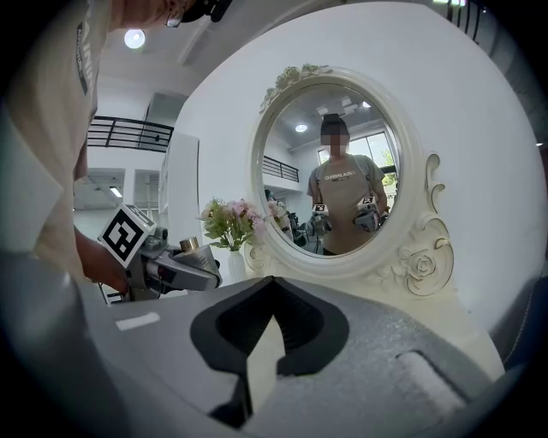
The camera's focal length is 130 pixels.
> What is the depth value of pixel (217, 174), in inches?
about 28.7 in
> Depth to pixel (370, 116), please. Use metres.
about 0.241 m
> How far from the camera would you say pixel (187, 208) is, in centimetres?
about 93.1 cm
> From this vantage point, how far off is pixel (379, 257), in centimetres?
about 23.0 cm
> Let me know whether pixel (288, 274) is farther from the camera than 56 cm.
no
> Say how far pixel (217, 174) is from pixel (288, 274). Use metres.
about 0.674 m
